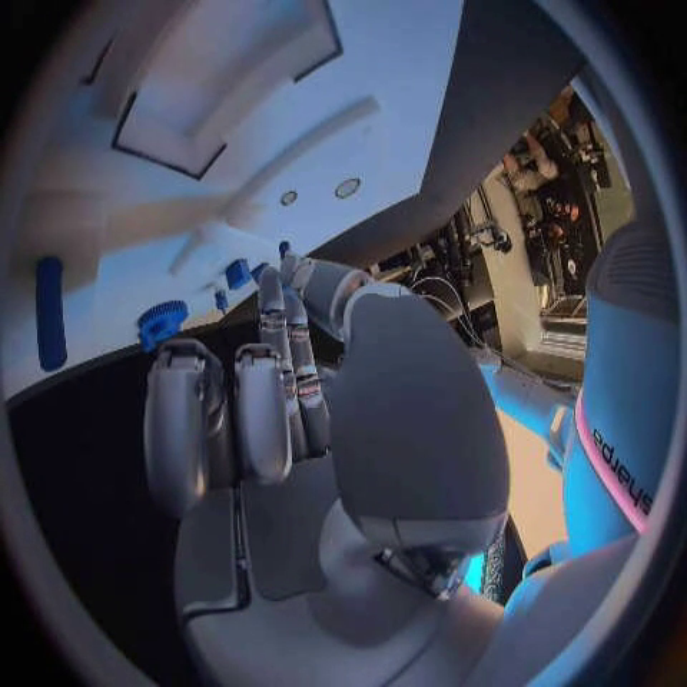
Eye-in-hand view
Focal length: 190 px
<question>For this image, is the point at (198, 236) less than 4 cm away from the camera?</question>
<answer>No.</answer>
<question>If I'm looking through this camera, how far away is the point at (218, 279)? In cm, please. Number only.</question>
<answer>18.3</answer>
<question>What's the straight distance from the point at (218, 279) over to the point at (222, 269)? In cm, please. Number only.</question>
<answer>2.2</answer>
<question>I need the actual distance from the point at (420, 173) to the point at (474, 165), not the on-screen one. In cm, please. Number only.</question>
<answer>10.0</answer>
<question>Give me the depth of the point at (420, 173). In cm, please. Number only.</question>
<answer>17.0</answer>
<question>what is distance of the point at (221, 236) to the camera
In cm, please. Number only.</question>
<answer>12.6</answer>
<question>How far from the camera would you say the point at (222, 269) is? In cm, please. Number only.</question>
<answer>16.8</answer>
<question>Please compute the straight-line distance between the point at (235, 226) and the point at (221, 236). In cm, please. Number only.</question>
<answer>1.4</answer>
